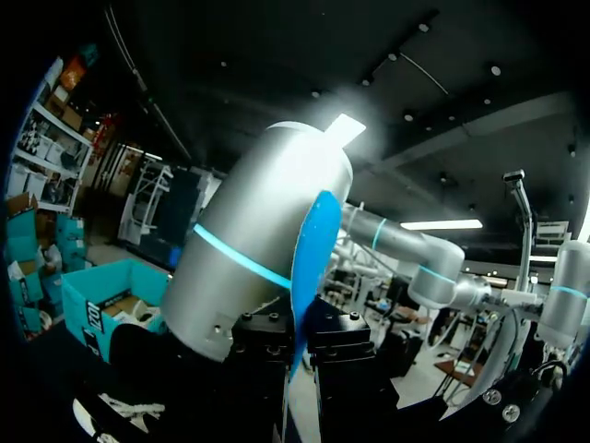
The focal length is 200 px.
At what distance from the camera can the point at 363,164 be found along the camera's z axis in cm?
310.5

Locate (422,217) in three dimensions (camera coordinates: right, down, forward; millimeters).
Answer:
(2841, -232, 3919)

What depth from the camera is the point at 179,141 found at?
3869mm

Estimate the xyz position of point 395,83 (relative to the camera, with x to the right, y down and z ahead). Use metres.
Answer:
(0.982, -1.484, 1.427)

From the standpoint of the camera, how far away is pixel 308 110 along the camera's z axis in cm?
232.6

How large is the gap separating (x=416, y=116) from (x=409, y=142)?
40.9cm

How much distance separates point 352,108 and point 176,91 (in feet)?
9.462

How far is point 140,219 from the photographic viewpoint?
2.851 metres

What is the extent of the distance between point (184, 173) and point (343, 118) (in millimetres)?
1603

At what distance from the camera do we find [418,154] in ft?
6.729

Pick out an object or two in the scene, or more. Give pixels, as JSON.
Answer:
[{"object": "insole", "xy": [313, 259]}]

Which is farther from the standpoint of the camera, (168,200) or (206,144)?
(206,144)

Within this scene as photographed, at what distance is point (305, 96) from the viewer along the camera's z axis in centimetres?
209.4

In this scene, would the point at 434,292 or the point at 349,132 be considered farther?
the point at 349,132

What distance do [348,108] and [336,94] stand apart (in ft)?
0.828

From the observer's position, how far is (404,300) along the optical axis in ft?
6.267

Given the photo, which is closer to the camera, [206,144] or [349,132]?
[349,132]

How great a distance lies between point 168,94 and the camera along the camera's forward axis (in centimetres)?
223.7
